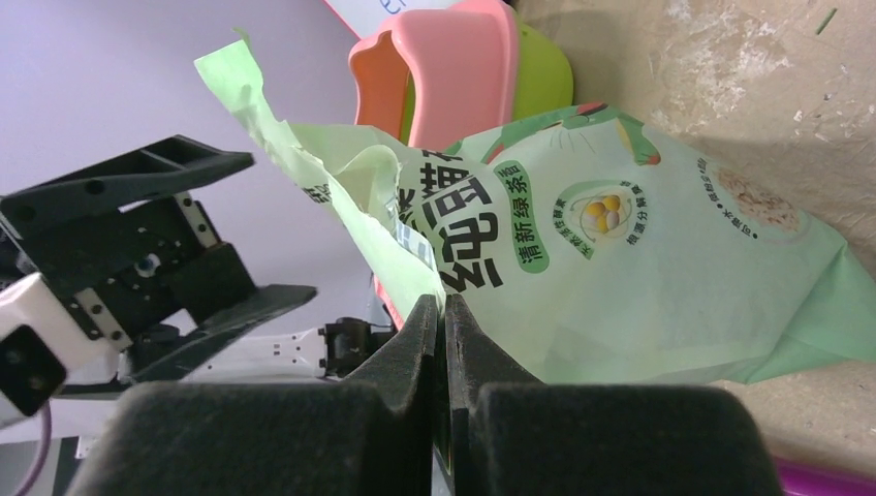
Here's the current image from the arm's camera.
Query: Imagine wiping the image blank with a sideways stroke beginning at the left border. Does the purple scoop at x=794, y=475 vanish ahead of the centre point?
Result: no
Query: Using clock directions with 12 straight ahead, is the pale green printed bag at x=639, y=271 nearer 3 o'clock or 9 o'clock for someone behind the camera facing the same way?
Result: 3 o'clock
